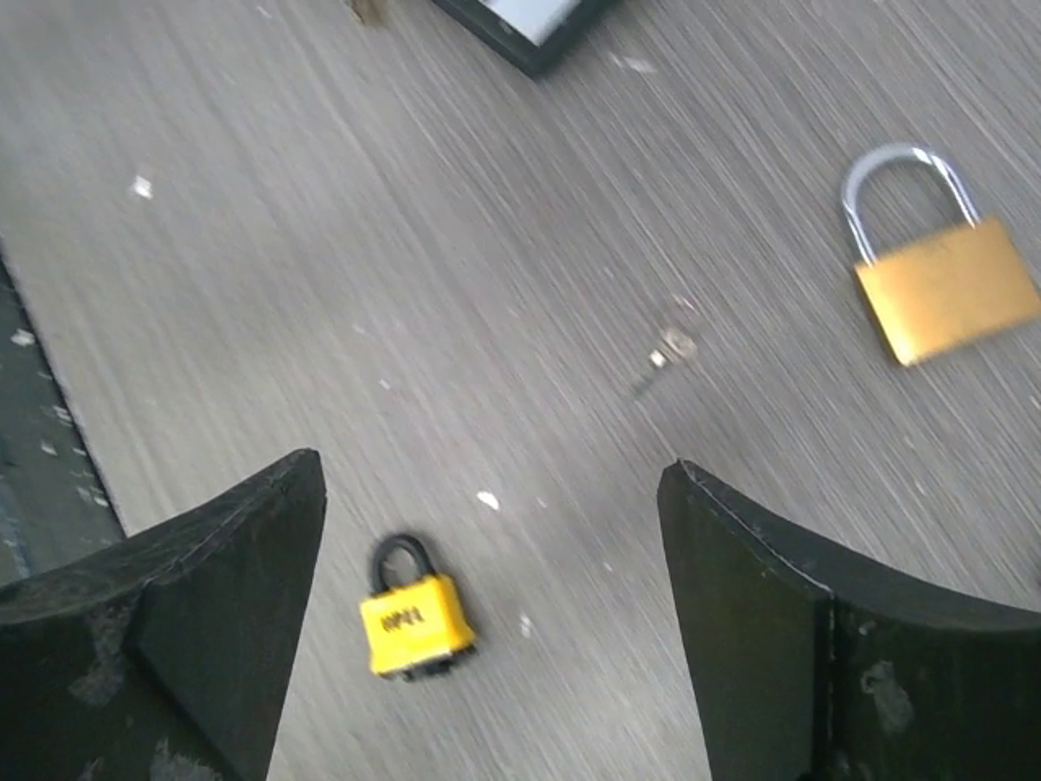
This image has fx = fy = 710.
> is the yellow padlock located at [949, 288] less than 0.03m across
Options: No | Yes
No
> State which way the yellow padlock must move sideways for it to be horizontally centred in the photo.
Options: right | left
left
